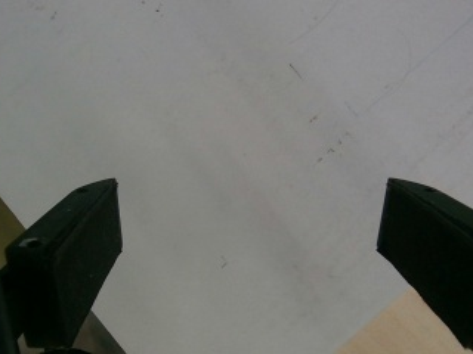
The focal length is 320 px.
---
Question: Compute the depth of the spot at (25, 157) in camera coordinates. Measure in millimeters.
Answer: 240 mm.

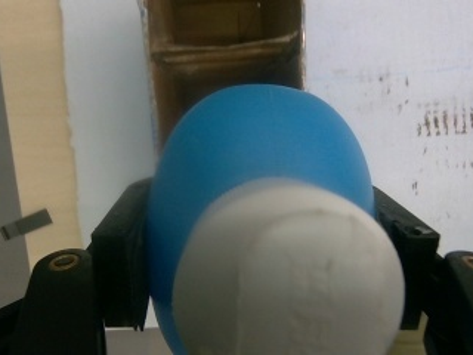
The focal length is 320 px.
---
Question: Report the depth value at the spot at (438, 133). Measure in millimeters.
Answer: 404 mm.

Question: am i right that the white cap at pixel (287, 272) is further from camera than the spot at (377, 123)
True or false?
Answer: False.

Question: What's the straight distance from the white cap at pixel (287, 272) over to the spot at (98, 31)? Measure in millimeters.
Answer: 403 mm.

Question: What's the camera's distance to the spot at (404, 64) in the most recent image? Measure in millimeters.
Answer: 390 mm.

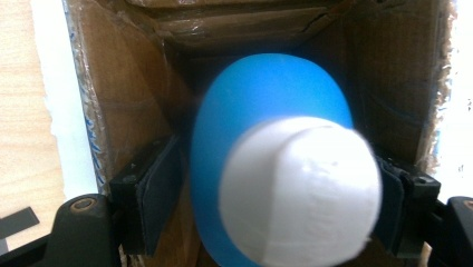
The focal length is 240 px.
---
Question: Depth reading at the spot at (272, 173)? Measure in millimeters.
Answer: 61 mm.

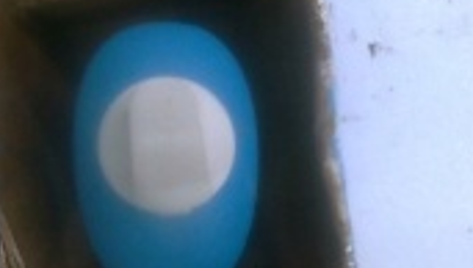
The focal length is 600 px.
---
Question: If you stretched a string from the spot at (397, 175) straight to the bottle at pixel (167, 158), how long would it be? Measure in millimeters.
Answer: 228 mm.

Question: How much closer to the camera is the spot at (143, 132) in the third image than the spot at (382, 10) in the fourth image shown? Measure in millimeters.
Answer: 258 mm.

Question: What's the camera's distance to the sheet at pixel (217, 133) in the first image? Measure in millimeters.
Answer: 246 mm.

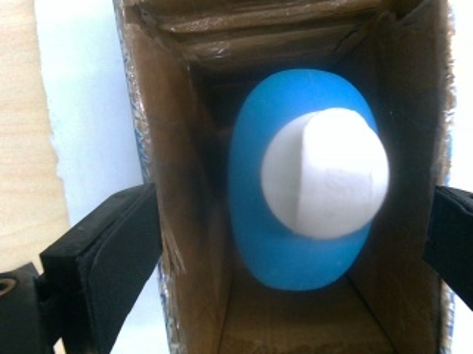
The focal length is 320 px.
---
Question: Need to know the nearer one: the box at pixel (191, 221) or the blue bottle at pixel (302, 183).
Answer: The blue bottle.

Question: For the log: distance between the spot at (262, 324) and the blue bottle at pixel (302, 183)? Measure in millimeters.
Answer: 137 mm.

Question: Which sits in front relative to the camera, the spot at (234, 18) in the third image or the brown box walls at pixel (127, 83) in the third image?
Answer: The brown box walls at pixel (127, 83) in the third image.

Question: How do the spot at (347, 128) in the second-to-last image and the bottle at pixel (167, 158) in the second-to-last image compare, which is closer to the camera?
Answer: The bottle at pixel (167, 158) in the second-to-last image.

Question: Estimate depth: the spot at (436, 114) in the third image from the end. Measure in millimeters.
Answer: 72 mm.

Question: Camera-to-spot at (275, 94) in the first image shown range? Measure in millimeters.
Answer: 249 mm.

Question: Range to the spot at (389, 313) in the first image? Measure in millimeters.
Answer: 254 mm.

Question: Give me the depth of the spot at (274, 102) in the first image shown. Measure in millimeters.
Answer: 249 mm.

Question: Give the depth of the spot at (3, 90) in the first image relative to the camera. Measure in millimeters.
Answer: 242 mm.

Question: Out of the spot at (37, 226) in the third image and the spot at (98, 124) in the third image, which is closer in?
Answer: The spot at (98, 124) in the third image.

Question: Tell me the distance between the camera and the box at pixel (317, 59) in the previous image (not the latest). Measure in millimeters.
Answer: 171 mm.

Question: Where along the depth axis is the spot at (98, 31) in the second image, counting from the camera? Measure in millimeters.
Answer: 366 mm.

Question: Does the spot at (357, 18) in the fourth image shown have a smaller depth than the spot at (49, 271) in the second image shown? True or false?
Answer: False.

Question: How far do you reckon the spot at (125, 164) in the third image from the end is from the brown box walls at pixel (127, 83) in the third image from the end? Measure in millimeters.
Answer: 26 mm.

